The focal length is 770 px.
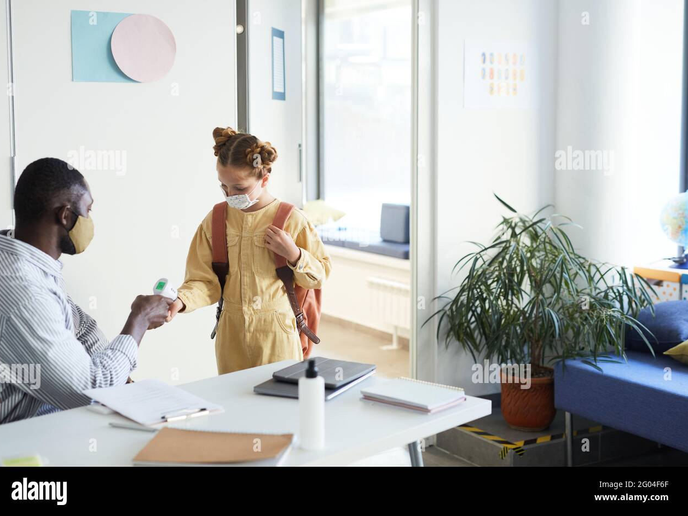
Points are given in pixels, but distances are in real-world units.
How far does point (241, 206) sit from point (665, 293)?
99.8 inches

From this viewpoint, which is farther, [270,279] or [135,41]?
[135,41]

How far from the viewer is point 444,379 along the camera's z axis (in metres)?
4.07

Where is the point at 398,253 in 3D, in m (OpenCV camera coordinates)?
(0.40, -0.04, 5.60)

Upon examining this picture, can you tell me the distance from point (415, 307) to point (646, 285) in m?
1.23

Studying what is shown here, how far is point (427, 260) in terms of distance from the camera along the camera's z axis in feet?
13.1

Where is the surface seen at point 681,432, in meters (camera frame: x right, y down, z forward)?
(1.34, 0.69, 3.05)

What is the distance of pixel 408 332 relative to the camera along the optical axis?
5.77m

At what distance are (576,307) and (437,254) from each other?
0.74 meters

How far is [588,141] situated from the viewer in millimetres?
4140

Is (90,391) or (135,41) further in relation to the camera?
(135,41)

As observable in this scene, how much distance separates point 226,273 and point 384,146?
11.5 feet

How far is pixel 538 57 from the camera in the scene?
424 centimetres

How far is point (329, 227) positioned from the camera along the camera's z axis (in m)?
6.48

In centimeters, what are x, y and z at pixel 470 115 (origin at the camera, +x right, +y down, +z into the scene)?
(67, -75, 404)

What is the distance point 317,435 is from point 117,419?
54cm

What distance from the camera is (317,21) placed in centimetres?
633

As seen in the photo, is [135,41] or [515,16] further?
[515,16]

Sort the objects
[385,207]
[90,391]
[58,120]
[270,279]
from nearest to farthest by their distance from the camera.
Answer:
[90,391] < [270,279] < [58,120] < [385,207]

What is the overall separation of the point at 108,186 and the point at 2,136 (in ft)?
1.58

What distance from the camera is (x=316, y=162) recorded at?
254 inches

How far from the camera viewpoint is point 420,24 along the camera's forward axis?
3875 mm

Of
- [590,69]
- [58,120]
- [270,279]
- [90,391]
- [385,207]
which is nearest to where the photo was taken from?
[90,391]
